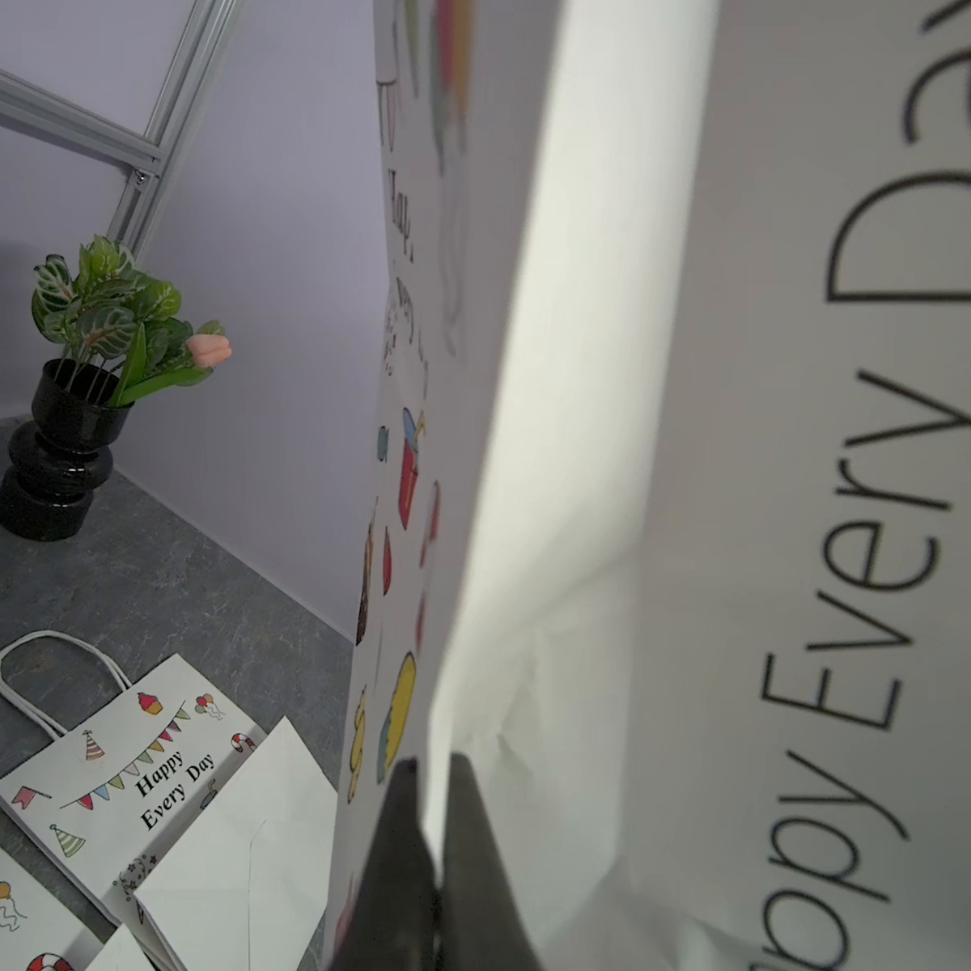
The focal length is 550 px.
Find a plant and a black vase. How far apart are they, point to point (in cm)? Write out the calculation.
Plant: pixel (105, 311), depth ≈ 57.6 cm
Black vase: pixel (62, 460), depth ≈ 59.9 cm
Difference in the image plane ≈ 15.8 cm
Depth difference = 59.9 − 57.6 = 2.3 cm
Distance = √(difference in the image plane² + depth difference²) = √(15.8² + 2.3²) = 16.0 cm
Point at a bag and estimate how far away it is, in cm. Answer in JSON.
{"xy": [105, 797], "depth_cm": 45.7}
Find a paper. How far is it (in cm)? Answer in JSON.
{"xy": [229, 898], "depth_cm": 43.8}
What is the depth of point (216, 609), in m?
0.71
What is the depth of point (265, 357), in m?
0.77
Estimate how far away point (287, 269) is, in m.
0.74
